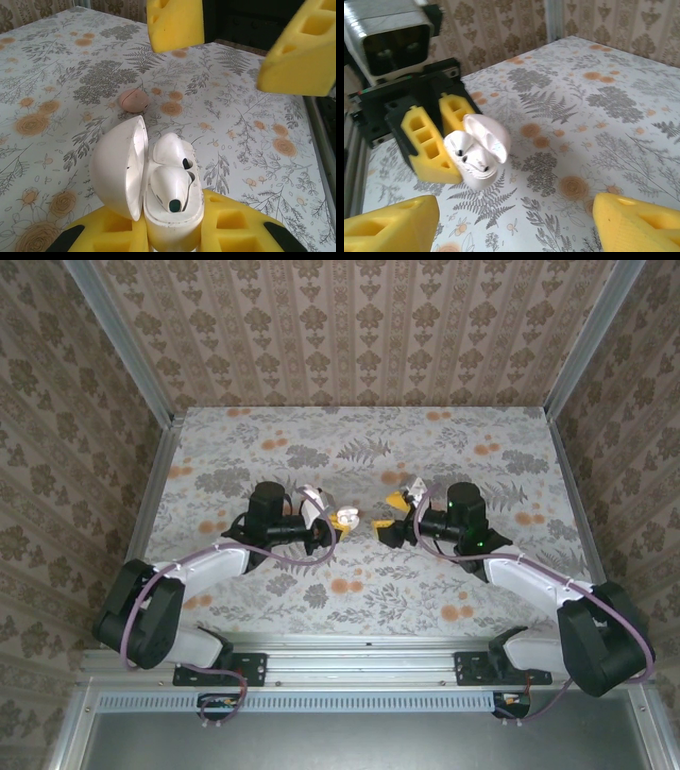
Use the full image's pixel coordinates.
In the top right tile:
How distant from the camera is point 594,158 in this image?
12.86 inches

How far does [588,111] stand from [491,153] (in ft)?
1.06

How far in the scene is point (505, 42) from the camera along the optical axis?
751mm

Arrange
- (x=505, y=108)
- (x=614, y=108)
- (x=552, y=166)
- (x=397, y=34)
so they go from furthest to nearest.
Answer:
(x=505, y=108), (x=614, y=108), (x=552, y=166), (x=397, y=34)

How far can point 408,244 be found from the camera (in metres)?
0.07

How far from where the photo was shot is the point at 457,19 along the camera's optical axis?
64.1cm

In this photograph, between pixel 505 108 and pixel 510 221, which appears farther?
pixel 505 108

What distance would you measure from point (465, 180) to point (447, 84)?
83 millimetres

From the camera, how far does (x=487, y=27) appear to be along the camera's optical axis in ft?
2.28

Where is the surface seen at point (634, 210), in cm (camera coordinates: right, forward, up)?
(4.3, 7.2, -3.0)

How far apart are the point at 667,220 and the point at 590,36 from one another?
0.72 meters

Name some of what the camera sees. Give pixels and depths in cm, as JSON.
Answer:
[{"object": "case", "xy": [480, 162], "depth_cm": 13.5}]

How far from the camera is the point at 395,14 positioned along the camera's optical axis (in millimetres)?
114

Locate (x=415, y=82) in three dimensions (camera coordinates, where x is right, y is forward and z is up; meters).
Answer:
(-0.080, 0.167, 0.035)

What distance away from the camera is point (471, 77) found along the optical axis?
646 millimetres

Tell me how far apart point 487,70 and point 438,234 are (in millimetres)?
502

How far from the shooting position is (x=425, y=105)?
0.598 ft

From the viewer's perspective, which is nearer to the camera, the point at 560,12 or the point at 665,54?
the point at 665,54
